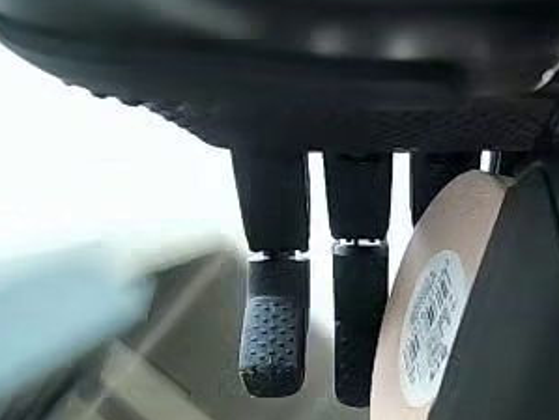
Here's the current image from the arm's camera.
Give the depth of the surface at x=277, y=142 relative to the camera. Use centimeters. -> Roughly 9.7 centimeters.
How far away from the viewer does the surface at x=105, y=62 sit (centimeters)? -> I'd say 6.2 centimeters.
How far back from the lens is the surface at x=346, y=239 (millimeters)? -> It's roughly 149 millimeters from the lens.
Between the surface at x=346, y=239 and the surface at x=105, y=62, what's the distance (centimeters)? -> approx 9.6 centimeters
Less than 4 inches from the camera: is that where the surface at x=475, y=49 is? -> Yep
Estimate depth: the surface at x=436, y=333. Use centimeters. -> Approximately 9.5 centimeters.
